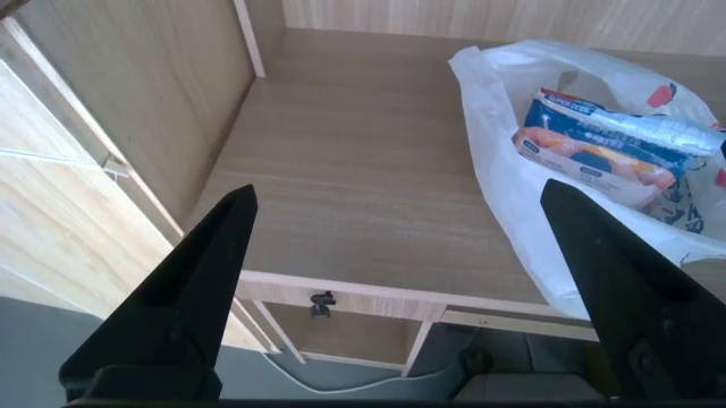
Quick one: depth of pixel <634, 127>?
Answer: 32.1 cm
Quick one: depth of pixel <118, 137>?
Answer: 35.7 cm
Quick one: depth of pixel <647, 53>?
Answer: 64.5 cm
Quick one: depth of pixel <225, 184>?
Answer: 47.8 cm
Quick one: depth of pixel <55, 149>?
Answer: 34.1 cm
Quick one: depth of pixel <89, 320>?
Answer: 112.7 cm
